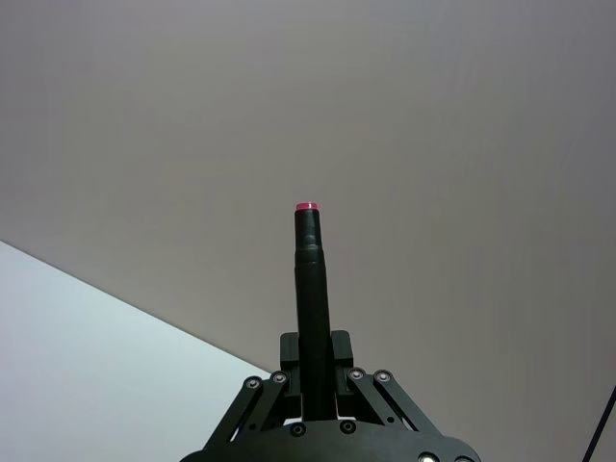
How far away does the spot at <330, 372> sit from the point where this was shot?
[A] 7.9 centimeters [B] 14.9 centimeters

B

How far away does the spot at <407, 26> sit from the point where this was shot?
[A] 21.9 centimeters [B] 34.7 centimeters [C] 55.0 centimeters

B

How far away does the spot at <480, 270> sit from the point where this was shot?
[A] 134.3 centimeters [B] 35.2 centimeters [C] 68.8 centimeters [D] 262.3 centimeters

B

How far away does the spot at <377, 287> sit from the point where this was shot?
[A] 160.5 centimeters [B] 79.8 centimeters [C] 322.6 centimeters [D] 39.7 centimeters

D

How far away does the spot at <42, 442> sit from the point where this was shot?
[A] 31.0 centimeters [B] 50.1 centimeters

A

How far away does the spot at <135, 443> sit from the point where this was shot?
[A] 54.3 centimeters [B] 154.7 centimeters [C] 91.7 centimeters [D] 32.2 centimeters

D

